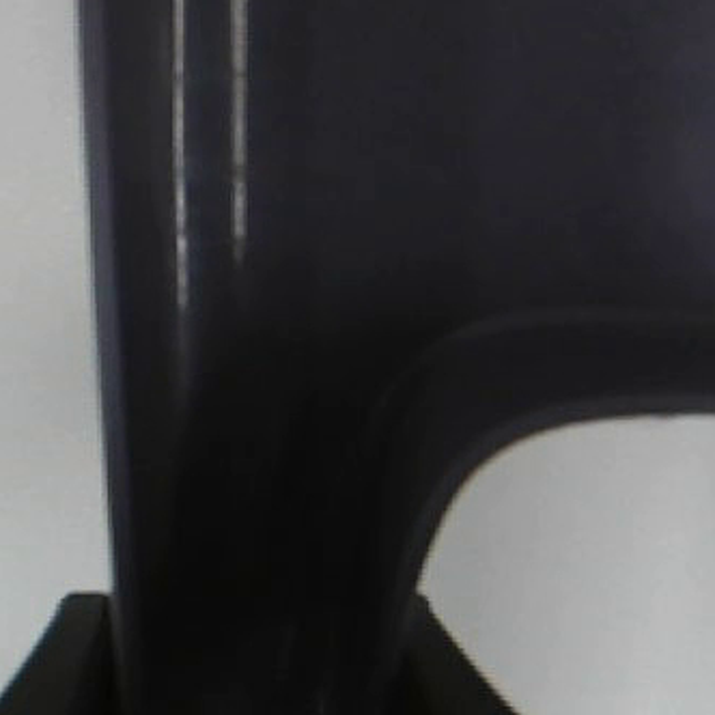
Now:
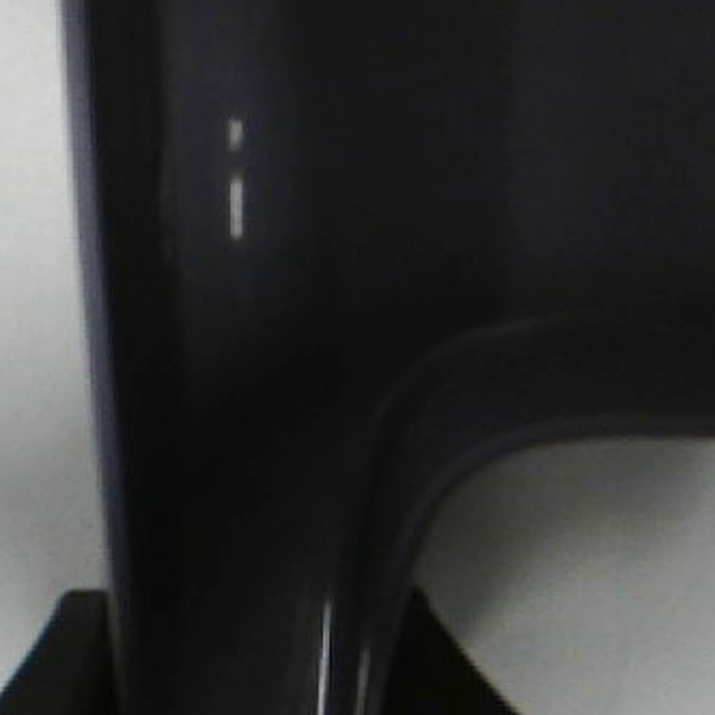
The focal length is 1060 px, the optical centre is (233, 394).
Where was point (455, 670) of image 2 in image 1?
on the gripper
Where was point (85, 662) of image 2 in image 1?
on the gripper
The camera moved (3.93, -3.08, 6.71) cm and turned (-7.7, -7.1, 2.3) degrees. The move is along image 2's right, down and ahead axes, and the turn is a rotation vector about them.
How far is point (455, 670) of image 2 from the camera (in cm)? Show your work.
Match in image 1: it moves with the camera, so can't triangulate
Depth: about 9.8 cm
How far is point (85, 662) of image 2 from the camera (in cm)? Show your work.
Match in image 1: it moves with the camera, so can't triangulate
Depth: about 9.9 cm
